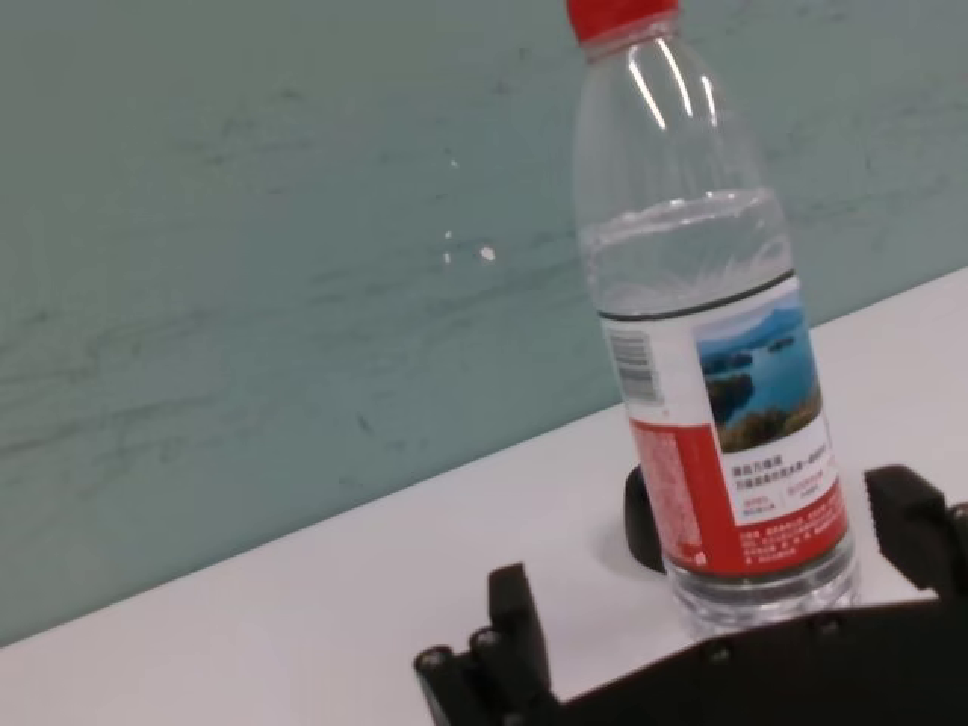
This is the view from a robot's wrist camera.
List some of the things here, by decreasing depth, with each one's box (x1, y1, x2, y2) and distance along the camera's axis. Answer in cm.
- black plastic object: [623, 467, 666, 573]; 38.4 cm
- clear plastic water bottle: [569, 0, 856, 635]; 26.7 cm

